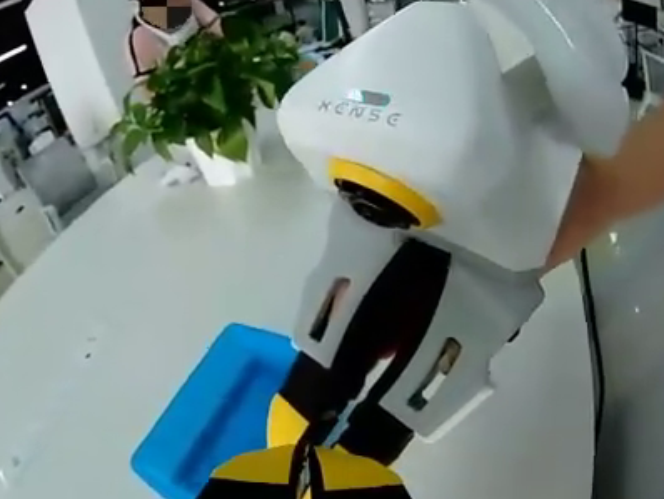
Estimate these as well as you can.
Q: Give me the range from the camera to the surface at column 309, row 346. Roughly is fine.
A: 14 cm.
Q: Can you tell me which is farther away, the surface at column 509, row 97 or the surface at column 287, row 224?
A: The surface at column 287, row 224.
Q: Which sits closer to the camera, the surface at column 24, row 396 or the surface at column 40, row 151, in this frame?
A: The surface at column 24, row 396.
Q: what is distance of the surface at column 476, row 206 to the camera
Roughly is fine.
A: 6 cm.
